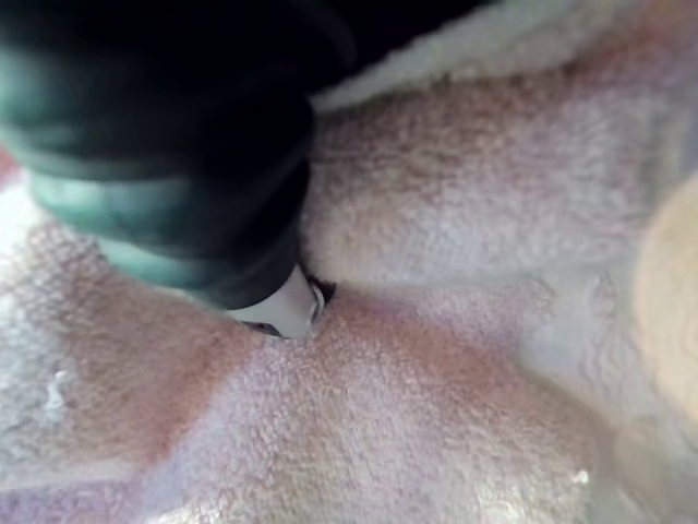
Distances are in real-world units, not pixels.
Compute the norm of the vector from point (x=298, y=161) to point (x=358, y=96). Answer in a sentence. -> The distance separating point (x=298, y=161) and point (x=358, y=96) is roughly 1.9 cm.
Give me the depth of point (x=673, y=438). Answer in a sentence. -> Looking through the camera, point (x=673, y=438) is about 12.9 cm away.
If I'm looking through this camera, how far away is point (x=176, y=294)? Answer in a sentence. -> In camera coordinates, point (x=176, y=294) has a depth of 8.0 cm.
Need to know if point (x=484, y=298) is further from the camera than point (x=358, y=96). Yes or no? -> yes
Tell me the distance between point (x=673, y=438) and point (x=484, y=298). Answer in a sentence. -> The distance separating point (x=673, y=438) and point (x=484, y=298) is roughly 10.8 cm.
